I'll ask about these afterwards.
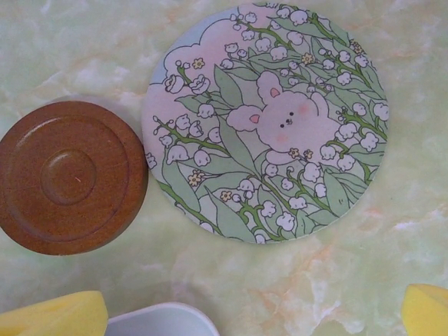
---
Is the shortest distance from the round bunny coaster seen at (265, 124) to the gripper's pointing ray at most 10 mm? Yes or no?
No.
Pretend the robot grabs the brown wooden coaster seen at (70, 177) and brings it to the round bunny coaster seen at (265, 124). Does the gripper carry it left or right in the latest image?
Right.
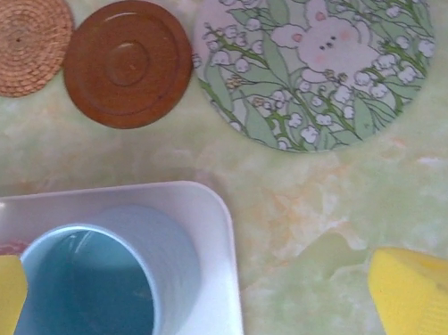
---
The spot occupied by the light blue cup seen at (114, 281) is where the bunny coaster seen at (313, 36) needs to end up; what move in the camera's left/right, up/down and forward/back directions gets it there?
152 mm to the left; 186 mm down; 11 mm back.
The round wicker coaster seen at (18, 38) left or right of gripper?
Left.
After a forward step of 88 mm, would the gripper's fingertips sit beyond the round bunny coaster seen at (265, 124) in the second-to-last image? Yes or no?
No.
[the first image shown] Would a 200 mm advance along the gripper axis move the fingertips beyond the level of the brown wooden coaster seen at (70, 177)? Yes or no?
Yes.
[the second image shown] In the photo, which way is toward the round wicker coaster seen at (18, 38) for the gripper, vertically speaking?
Up.
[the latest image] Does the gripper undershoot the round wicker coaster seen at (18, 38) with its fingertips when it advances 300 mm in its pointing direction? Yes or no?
No.
